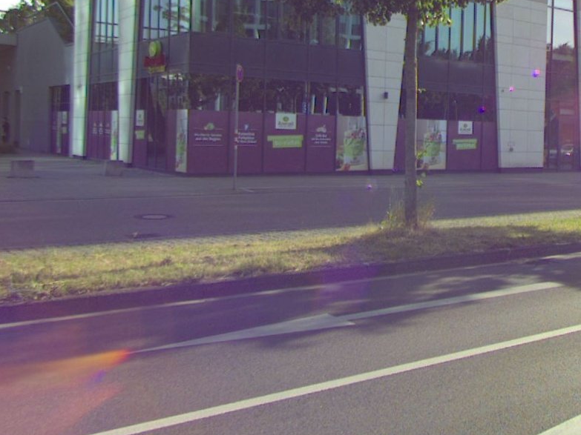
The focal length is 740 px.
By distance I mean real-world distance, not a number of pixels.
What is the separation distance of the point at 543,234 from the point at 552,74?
82.5ft

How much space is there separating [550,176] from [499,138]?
2.70 meters

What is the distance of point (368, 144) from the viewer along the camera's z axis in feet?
85.8

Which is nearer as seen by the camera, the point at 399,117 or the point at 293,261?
the point at 293,261

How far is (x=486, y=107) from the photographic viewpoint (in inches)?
1144

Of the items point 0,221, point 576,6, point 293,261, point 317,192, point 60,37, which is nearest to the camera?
point 293,261

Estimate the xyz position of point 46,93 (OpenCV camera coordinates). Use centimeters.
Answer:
(-1144, -576, 3723)

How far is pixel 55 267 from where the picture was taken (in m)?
8.11

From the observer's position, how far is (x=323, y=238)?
34.6 feet

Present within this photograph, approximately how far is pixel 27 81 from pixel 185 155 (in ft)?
68.4

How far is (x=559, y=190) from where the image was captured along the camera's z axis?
2225 cm

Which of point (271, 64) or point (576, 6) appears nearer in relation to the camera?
point (271, 64)

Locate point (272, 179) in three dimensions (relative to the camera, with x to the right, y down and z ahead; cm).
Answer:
(-50, -111, 2270)

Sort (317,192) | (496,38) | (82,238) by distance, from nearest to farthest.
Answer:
1. (82,238)
2. (317,192)
3. (496,38)

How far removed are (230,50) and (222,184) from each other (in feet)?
15.0

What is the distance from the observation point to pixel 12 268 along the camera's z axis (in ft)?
26.6

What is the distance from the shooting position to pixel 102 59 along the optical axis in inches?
1183

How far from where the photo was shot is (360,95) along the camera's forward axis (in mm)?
25709

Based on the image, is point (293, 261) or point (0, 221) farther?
point (0, 221)

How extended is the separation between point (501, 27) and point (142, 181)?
52.4 ft

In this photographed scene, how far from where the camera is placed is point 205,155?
23.3 m

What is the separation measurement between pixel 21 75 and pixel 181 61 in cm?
2193

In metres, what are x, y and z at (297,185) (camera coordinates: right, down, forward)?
(0.23, -0.86, 21.06)
